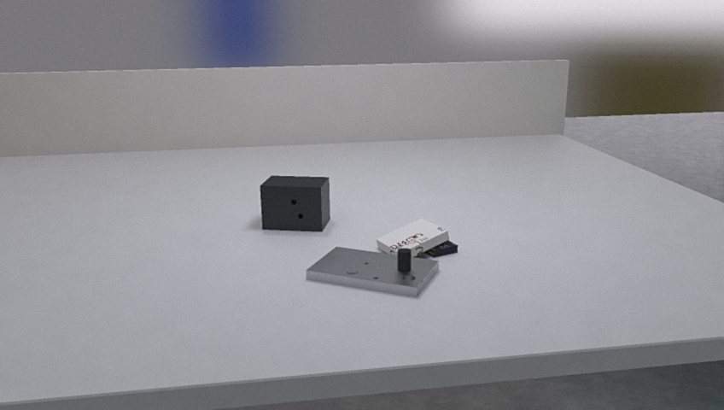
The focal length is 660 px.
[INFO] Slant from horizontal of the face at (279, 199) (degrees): 90°
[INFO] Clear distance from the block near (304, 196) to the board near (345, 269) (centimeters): 10.7 cm
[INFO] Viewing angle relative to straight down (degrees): 73°
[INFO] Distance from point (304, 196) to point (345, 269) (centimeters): 21.4 cm
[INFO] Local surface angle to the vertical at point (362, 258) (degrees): 90°
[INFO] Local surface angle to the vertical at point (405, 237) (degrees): 76°
